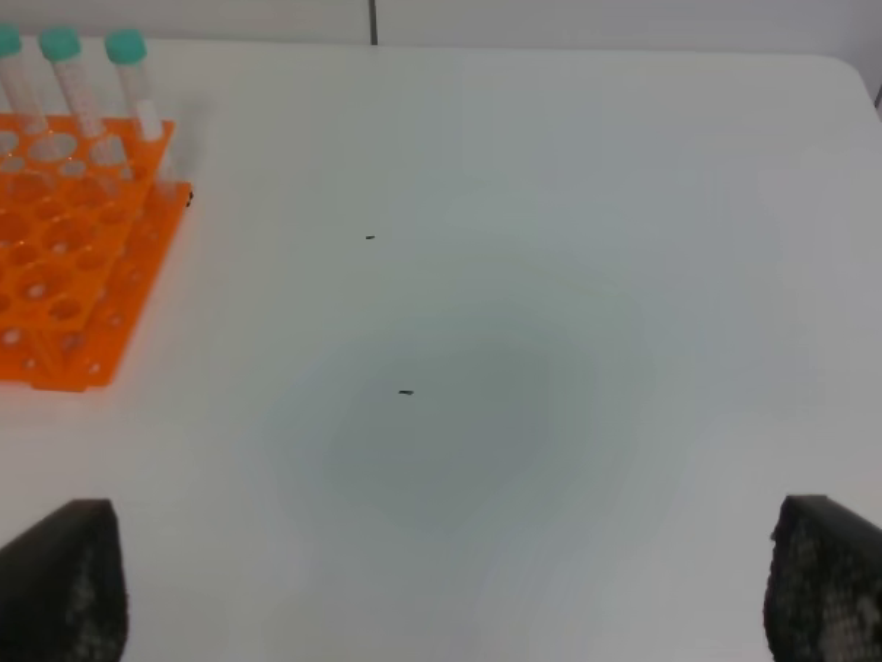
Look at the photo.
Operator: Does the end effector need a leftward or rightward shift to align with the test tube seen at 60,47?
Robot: Left
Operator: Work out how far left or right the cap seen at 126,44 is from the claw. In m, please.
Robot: Left 0.157 m
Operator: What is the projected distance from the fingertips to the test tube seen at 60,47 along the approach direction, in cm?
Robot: 40.3 cm
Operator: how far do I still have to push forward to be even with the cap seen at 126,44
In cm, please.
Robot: 40.3 cm
